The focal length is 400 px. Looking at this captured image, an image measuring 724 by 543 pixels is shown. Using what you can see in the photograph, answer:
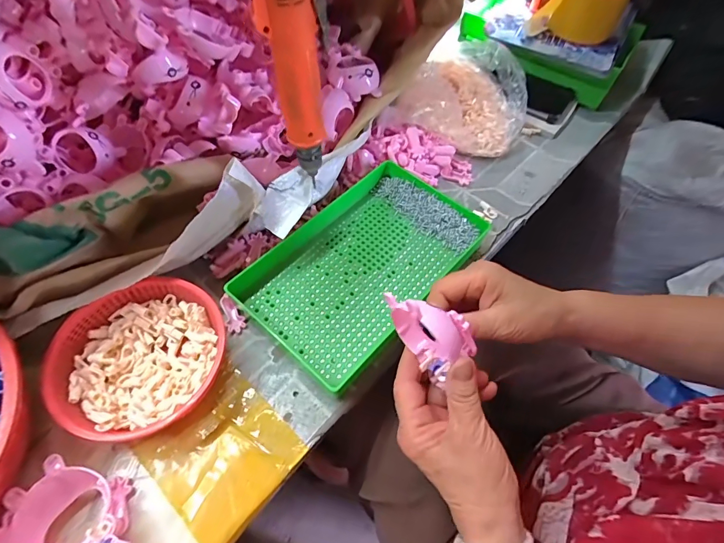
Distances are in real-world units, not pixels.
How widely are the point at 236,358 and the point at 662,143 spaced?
691 millimetres

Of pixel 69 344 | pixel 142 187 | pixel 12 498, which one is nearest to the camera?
pixel 12 498

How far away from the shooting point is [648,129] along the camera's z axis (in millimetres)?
634

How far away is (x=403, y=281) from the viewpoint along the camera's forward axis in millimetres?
421

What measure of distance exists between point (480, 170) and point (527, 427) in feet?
1.019

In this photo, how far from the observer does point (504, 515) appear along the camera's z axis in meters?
0.261

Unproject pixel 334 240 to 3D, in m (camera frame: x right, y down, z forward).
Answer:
(-0.030, -0.034, 0.444)

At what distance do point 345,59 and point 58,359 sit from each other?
0.423 m

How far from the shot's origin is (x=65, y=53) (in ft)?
1.316

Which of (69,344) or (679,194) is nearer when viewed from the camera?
(69,344)

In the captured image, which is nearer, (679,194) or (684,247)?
(679,194)

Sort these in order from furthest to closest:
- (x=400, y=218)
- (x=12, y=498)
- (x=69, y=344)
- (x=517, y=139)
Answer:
(x=517, y=139)
(x=400, y=218)
(x=69, y=344)
(x=12, y=498)

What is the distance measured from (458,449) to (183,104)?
433 millimetres

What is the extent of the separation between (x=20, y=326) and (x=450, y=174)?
47.1cm

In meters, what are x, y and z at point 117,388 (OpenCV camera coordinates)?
(-0.210, 0.101, 0.346)

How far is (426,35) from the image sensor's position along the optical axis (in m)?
0.513

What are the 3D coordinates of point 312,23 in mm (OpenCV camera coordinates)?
(-35, -175, 283)

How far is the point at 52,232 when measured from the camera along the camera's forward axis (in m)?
0.384

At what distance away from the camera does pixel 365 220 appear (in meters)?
0.461

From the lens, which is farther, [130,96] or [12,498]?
[130,96]

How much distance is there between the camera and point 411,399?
11.89 inches

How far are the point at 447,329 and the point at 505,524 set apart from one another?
0.426 ft

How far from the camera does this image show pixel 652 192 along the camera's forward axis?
642 mm
